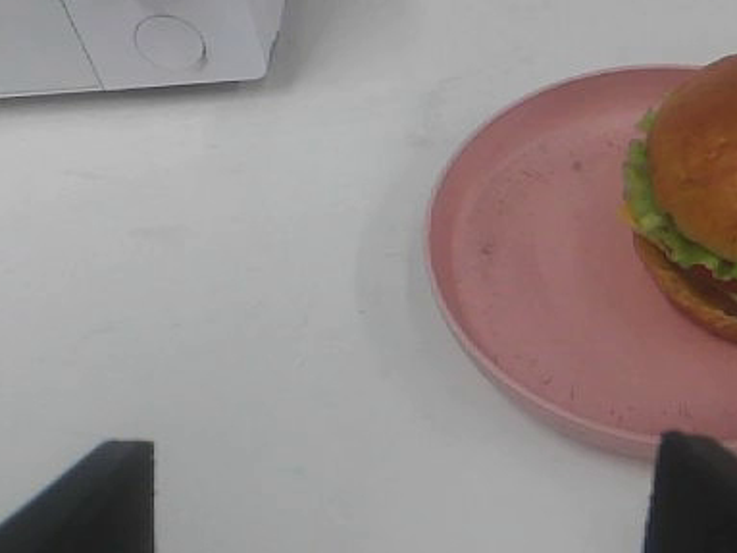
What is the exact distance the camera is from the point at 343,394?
1.339 feet

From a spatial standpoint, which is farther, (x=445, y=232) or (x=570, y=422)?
(x=445, y=232)

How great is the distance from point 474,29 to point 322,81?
93mm

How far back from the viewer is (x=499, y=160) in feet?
1.50

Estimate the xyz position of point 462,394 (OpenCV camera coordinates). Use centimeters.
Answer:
(3.9, 4.9, 40.0)

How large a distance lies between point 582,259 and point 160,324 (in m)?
0.19

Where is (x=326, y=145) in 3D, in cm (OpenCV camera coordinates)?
(-2.2, -6.9, 50.4)

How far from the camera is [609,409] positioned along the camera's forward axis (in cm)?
38.0

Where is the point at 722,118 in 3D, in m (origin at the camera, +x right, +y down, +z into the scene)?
(0.128, -0.057, 0.343)

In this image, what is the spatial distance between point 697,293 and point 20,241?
1.071 feet

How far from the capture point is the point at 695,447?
0.368 ft

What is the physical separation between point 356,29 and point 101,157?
0.16 meters

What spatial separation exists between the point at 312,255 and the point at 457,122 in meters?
0.11

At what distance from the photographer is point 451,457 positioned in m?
0.38

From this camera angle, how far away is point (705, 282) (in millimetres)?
369

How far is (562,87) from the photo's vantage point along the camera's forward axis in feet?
1.52

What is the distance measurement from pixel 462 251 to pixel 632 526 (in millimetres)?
144

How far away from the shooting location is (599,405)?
0.38 meters

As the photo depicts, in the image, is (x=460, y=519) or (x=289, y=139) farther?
(x=289, y=139)

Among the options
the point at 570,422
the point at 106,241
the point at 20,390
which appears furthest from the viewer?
the point at 106,241

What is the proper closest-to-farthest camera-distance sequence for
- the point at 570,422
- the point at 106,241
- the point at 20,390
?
1. the point at 570,422
2. the point at 20,390
3. the point at 106,241

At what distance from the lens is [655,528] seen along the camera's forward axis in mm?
118

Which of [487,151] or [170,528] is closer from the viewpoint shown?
[170,528]
